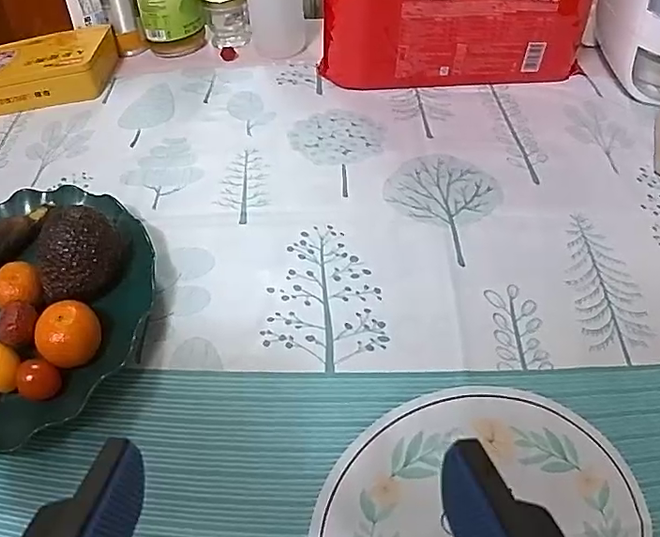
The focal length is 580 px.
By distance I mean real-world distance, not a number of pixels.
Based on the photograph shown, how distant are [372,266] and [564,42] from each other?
34.3cm

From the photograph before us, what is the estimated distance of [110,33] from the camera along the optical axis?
1.960ft

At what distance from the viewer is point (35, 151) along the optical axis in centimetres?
52.1

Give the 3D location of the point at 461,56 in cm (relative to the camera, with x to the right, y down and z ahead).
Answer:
(13.3, -21.1, 53.7)

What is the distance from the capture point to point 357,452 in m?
0.32

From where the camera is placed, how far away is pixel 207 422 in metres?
0.33

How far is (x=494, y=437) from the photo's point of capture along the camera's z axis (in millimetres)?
324

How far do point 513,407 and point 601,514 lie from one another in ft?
0.29

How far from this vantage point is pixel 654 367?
0.35 m

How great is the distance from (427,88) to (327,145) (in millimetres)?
142

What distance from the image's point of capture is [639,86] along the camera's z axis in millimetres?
548

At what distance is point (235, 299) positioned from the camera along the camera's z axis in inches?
15.49

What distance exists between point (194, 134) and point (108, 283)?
197mm

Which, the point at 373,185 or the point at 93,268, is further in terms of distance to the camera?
the point at 373,185

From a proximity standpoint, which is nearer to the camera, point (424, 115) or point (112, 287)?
point (112, 287)

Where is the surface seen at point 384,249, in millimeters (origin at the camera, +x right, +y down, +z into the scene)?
(40, -14, 422)

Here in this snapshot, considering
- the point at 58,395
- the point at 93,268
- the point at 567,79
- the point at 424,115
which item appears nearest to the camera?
the point at 58,395
